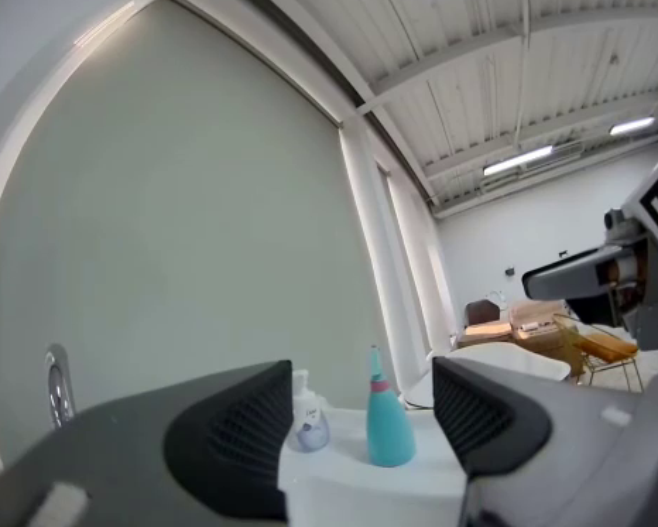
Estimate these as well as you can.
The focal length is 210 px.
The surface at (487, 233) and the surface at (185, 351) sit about 4.5 metres from each other.
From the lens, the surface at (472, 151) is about 2.5 metres away.
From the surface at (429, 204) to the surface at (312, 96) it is 3.3 metres.
